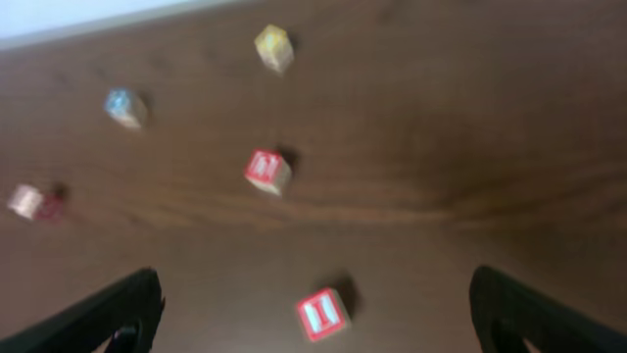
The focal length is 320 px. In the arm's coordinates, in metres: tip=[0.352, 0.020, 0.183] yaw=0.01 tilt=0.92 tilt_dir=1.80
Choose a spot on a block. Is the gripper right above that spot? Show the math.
Block: pixel (268, 171)
Going straight down, the gripper lands at: (375, 317)
Offset right in the picture ~ -0.088 m
Offset up in the picture ~ 0.128 m
Picture right, in the arm's axes = (cos(yaw), sin(yaw)) = (cos(0.01), sin(0.01)) = (1.000, 0.010)
Picture up, in the arm's axes = (-sin(yaw), cos(yaw)) = (-0.010, 1.000)
Move = offset right * picture right + offset up * picture up = -0.088 * (1.000, 0.010) + 0.128 * (-0.010, 1.000) = (-0.089, 0.127) m
New position = tip + move = (0.352, 0.020) + (-0.089, 0.127) = (0.263, 0.147) m
Length of the move = sqrt((-0.089)**2 + 0.127**2) = 0.155 m
Lined up (within 0.02 m)? 0.155 >= 0.02, so no
